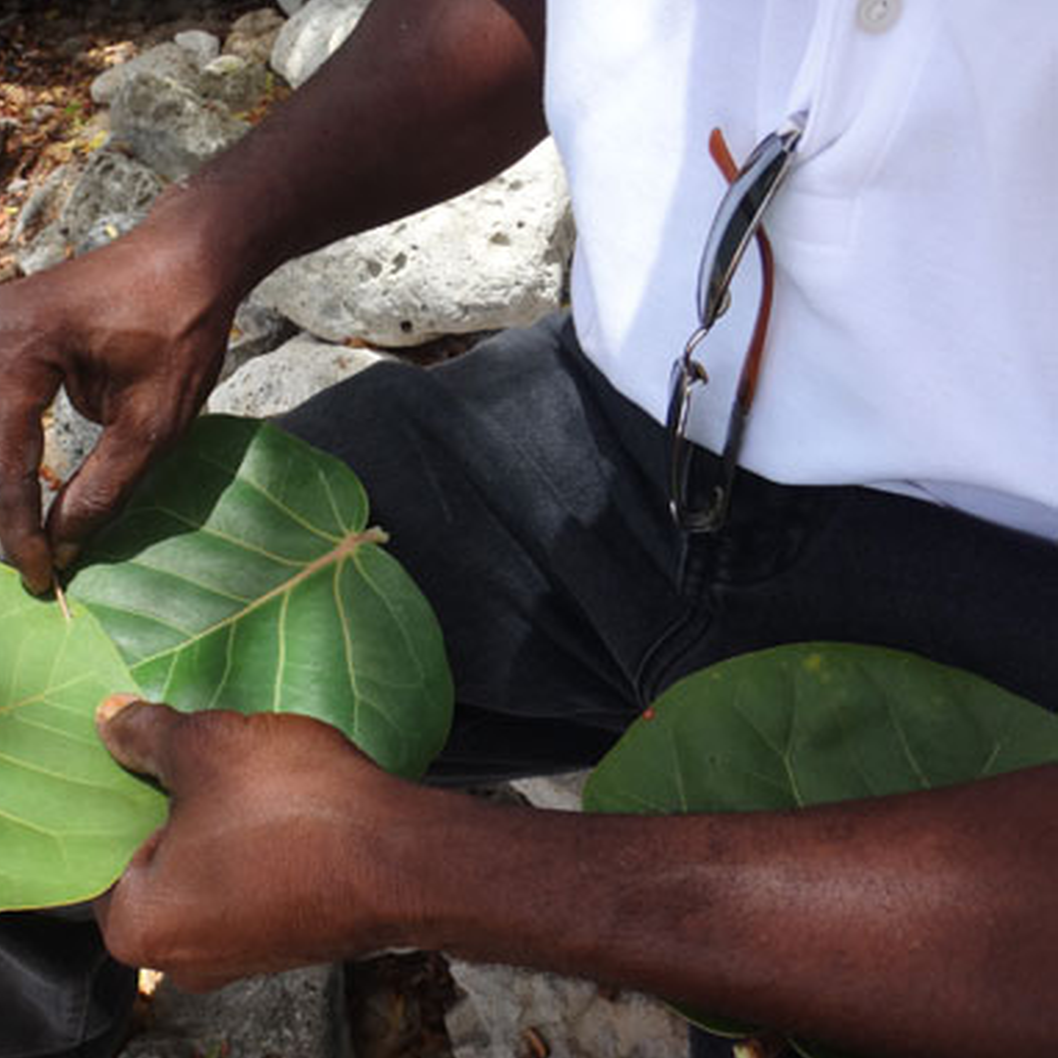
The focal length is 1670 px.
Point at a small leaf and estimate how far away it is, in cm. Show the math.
Location: (270, 594)
Edge pixels: (134, 494), (447, 724)
Size in pixels = √((447 - 134)² + (724 - 494)²) = 388 px
True size ≈ 15.0 cm
Distance = focal length × true size / size in pixels = 1670 × 15.0 / 388 = 64.6 cm
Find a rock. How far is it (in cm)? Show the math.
Location: (441, 264)
Edge pixels: (256, 300), (571, 222)
Size in pixels = √((571 - 256)² + (300 - 222)²) = 325 px
True size ≈ 20.2 cm
Distance = focal length × true size / size in pixels = 1670 × 20.2 / 325 = 103.8 cm
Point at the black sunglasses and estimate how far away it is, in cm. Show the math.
Location: (713, 303)
Edge pixels: (685, 530), (796, 114)
Size in pixels = √((796 - 685)² + (530 - 114)²) = 431 px
True size ≈ 13.3 cm
Distance = focal length × true size / size in pixels = 1670 × 13.3 / 431 = 51.5 cm
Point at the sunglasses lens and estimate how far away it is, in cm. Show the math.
Location: (740, 222)
Edge pixels: (699, 319), (779, 134)
Size in pixels = √((779 - 699)² + (319 - 134)²) = 202 px
True size ≈ 6.3 cm
Distance = focal length × true size / size in pixels = 1670 × 6.3 / 202 = 52.1 cm
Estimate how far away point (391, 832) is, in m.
0.520
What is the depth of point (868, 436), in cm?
54.0
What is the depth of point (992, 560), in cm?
56.2
